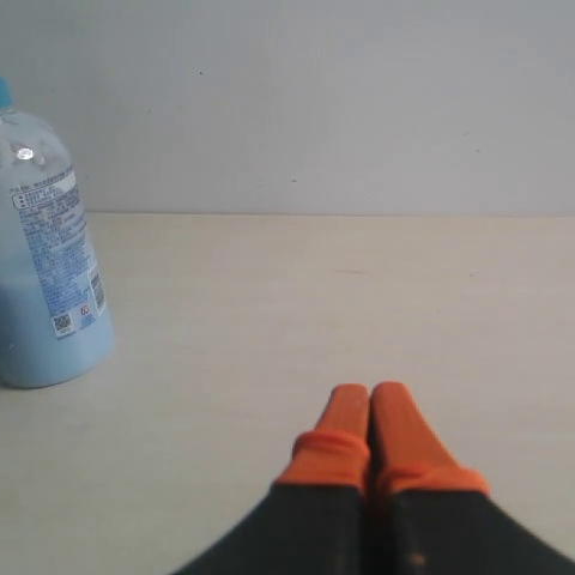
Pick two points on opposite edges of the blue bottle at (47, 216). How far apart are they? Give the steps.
Actual size ≈ 18.6 cm
Edges: (47, 123), (47, 386)
Size in pixels = 386 - 123 = 263 px
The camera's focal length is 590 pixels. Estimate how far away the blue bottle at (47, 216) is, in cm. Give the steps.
Distance from the camera = focal length · actual size / size in pixels = 590 · 18.6 / 263 = 41.7 cm
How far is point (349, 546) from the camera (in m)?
0.07
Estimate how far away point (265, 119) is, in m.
0.65
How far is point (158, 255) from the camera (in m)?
0.61
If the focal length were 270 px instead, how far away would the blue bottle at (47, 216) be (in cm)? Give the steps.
Distance from the camera = focal length · actual size / size in pixels = 270 · 18.6 / 263 = 19.1 cm
